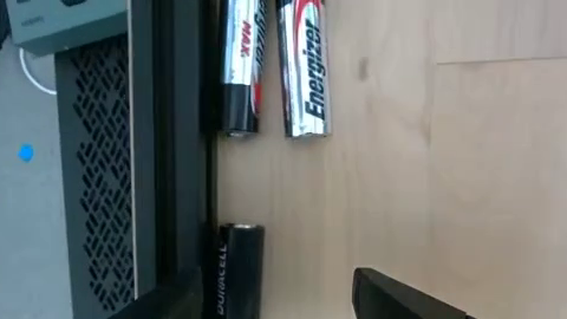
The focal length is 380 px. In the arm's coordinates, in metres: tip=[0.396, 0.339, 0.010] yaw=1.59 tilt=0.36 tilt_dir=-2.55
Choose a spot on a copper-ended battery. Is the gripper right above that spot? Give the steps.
Copper-ended battery: at (241, 236)
Going straight down, the gripper lands at: (291, 275)
Offset right in the picture: about -0.013 m
Offset up in the picture: about 0.013 m
Picture right, in the arm's axes = (cos(yaw), sin(yaw)) = (cos(1.59), sin(1.59)) = (-0.019, 1.000)
Picture up, in the arm's axes = (-sin(yaw), cos(yaw)) = (-1.000, -0.019)
Move = offset right * picture right + offset up * picture up = -0.013 * (-0.019, 1.000) + 0.013 * (-1.000, -0.019) = (-0.013, -0.013) m
Target = tip + move = (0.396, 0.339) + (-0.013, -0.013) = (0.383, 0.326) m
Distance to move = sqrt((-0.013)^2 + (-0.013)^2) = 0.018 m
Lined up (within 0.02 m)? 0.018 < 0.02, so yes
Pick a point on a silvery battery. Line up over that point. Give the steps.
Silvery battery: at (301, 21)
Going straight down, the gripper lands at: (291, 275)
Offset right in the picture: about 0.005 m
Offset up in the picture: about 0.072 m
Picture right, in the arm's axes = (cos(yaw), sin(yaw)) = (cos(1.59), sin(1.59)) = (-0.019, 1.000)
Picture up, in the arm's axes = (-sin(yaw), cos(yaw)) = (-1.000, -0.019)
Move = offset right * picture right + offset up * picture up = 0.005 * (-0.019, 1.000) + 0.072 * (-1.000, -0.019) = (-0.072, 0.004) m
Target = tip + move = (0.396, 0.339) + (-0.072, 0.004) = (0.324, 0.343) m
Distance to move = sqrt((-0.072)^2 + 0.004^2) = 0.072 m
Lined up to begin with (within 0.02 m)? 0.072 >= 0.02, so no
